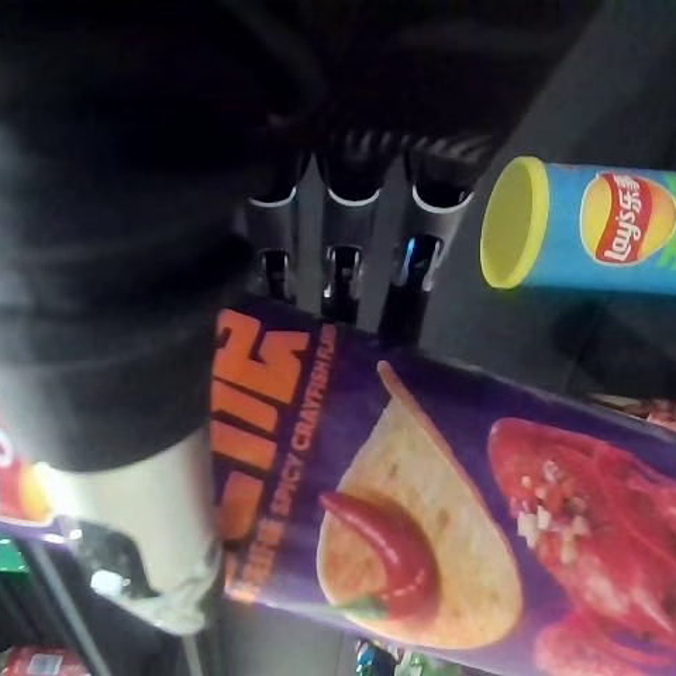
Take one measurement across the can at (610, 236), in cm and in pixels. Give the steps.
Physical span: about 6.7 cm
Opposite edges: (608, 289), (613, 168)
Apparent span = sqrt((613 - 608)^2 + (289 - 168)^2) = 121 px
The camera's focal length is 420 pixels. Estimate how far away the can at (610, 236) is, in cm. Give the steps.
Depth = focal length * physical span / apparent span = 420 * 6.7 / 121 = 23.3 cm
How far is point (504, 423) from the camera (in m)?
0.09
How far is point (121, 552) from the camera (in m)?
0.07
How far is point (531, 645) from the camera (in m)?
0.09
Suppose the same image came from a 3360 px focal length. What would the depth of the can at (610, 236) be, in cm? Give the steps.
Depth = focal length * physical span / apparent span = 3360 * 6.7 / 121 = 186.0 cm
